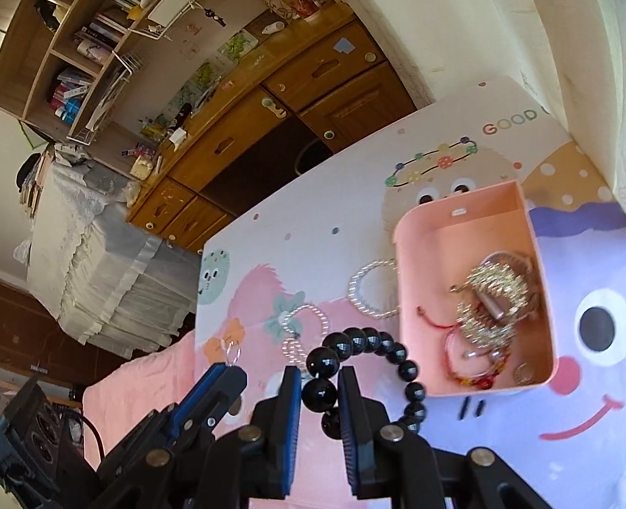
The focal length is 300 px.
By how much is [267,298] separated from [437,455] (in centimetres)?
38.7

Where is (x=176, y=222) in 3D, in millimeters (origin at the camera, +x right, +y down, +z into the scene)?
(-587, -150, 1207)

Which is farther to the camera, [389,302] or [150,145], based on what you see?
[150,145]

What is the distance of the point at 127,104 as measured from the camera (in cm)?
116.3

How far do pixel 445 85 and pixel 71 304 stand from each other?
7.171ft

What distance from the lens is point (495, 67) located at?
0.32 m

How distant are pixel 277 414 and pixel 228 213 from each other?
1201 mm

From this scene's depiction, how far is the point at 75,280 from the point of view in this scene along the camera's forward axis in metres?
1.34

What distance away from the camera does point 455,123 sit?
35.0cm

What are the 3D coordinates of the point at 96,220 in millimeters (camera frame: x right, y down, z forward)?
(-992, -196, 1126)

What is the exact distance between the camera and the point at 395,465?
6.1cm

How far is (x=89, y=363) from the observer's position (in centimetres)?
241.0

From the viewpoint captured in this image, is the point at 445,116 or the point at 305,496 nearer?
the point at 305,496

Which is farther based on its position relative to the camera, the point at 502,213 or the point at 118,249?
the point at 118,249

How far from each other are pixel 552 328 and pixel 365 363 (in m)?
0.19

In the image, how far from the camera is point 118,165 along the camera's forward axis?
1.19 m

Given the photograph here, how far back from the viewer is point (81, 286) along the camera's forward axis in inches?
53.02
